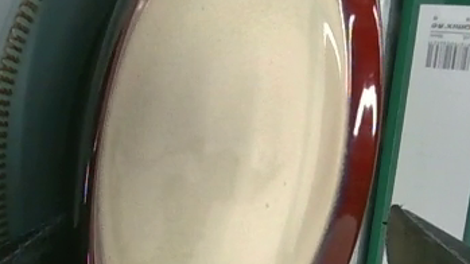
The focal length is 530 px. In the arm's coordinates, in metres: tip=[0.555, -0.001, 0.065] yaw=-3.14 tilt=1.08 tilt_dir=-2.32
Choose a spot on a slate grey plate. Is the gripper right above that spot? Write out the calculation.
Slate grey plate: pixel (47, 73)
Where the gripper would land: (140, 200)
Gap right in the picture ≈ -0.038 m
Gap up in the picture ≈ 0.042 m
Picture right, in the arm's axes = (cos(yaw), sin(yaw)) = (cos(-3.14), sin(-3.14)) = (-1.000, -0.002)
Picture up, in the arm's axes = (-sin(yaw), cos(yaw)) = (0.002, -1.000)
Move = gap right * picture right + gap up * picture up = -0.038 * (-1.000, -0.002) + 0.042 * (0.002, -1.000) = (0.038, -0.042) m
Goal = tip + move = (0.555, -0.001) + (0.038, -0.042) = (0.593, -0.043) m
Length of the move = sqrt(0.038^2 + (-0.042)^2) = 0.057 m
Lined up (within 0.02 m)? 0.057 >= 0.02, so no
